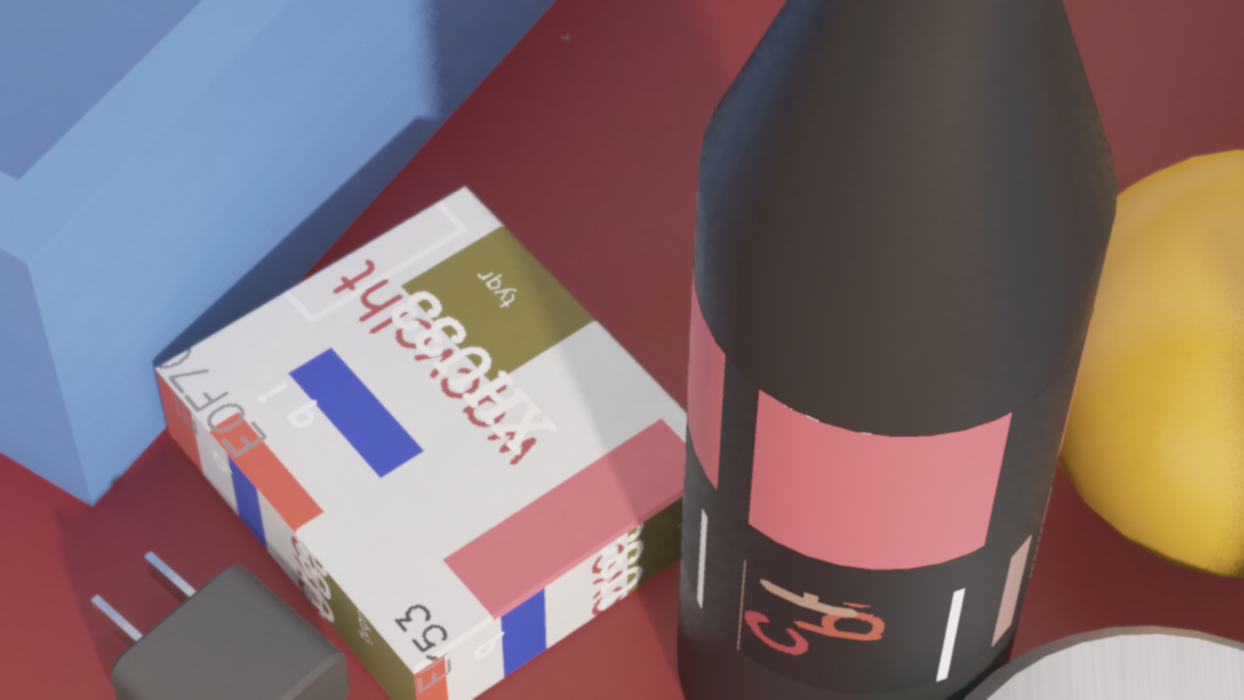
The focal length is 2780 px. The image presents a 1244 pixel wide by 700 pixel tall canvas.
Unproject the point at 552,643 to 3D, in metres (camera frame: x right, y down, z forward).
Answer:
(-0.013, 0.054, 0.509)

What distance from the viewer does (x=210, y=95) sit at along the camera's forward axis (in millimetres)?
494

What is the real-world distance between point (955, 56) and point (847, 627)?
120 millimetres

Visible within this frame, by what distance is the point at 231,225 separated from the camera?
1.719ft

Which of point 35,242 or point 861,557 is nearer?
point 861,557

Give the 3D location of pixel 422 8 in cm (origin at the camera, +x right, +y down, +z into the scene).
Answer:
(-4.0, -6.8, 55.2)

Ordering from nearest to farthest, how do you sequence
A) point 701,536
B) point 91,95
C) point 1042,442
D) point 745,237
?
1. point 745,237
2. point 1042,442
3. point 701,536
4. point 91,95

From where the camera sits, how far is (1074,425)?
1.607 feet

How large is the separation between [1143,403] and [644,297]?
0.120 meters

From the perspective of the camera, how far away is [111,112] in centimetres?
48.7

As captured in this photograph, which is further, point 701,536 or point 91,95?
point 91,95

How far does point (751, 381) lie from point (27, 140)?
0.229 metres

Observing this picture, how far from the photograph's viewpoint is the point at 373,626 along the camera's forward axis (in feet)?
1.597

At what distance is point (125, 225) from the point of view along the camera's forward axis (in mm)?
490

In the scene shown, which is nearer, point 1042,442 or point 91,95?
point 1042,442

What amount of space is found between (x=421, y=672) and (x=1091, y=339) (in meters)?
0.130

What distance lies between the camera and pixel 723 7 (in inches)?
23.82

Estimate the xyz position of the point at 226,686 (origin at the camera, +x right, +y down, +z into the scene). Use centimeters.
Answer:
(-6.9, 5.9, 48.4)

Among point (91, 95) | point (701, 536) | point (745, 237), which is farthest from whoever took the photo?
point (91, 95)

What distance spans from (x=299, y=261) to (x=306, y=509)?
0.239 feet

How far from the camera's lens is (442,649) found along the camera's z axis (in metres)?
0.483

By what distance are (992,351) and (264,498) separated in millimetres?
168

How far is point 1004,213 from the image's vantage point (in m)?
0.371
